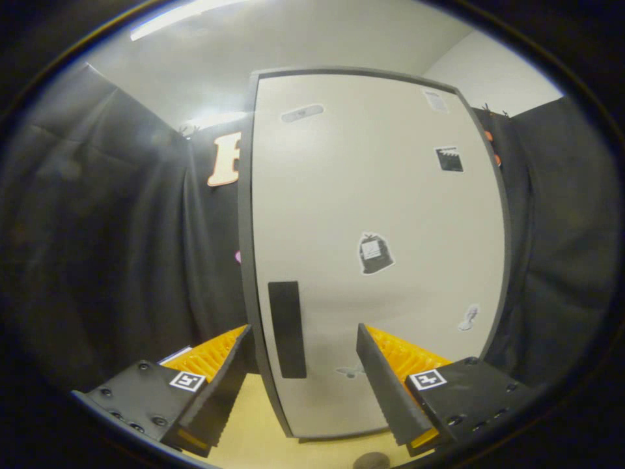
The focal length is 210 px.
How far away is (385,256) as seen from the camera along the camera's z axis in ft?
0.725

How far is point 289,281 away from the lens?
8.77 inches

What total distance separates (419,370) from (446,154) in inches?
10.99

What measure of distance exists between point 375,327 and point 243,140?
12.16 inches

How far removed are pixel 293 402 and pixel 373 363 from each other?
22.3 cm

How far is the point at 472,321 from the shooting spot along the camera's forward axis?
8.35 inches

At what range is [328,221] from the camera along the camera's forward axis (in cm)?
22.6

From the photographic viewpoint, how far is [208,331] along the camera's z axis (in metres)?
0.717

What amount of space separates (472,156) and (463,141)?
0.027m

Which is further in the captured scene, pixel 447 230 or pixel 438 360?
pixel 447 230

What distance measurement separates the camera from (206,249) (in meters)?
0.777

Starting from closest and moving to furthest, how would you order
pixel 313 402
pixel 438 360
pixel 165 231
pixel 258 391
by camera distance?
pixel 438 360 < pixel 313 402 < pixel 258 391 < pixel 165 231

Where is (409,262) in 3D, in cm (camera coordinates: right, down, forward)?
(10.9, 3.5, 21.9)

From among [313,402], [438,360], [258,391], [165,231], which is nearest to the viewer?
[438,360]

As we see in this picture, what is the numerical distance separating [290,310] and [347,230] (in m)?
0.117

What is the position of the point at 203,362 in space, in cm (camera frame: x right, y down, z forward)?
(-5.8, 7.7, 8.2)

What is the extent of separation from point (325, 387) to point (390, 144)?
0.366 metres

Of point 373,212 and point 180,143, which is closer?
point 373,212

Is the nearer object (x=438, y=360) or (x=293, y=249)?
(x=438, y=360)

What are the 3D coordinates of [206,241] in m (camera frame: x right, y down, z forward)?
(-0.427, 0.031, 0.783)

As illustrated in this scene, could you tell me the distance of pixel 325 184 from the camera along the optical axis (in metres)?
0.228

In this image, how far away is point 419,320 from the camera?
0.215m

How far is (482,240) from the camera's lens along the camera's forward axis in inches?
8.51
